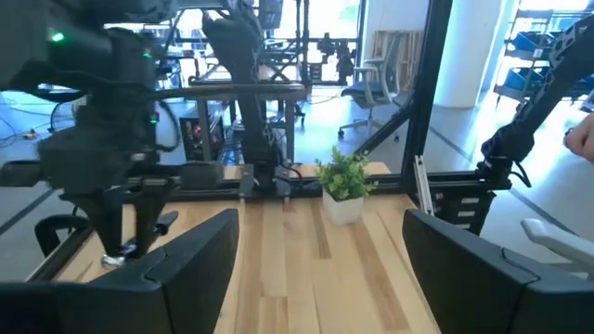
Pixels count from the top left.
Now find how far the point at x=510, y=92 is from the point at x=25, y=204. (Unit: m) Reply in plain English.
The point at x=510, y=92 lies at a distance from the point at x=25, y=204 of about 5.16 meters.

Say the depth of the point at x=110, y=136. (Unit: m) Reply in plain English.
From the viewpoint of this photo, the point at x=110, y=136 is 0.24 meters away.

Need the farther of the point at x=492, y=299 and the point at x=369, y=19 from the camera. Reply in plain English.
Seen from the camera, of the point at x=492, y=299 and the point at x=369, y=19 the further one is the point at x=369, y=19.

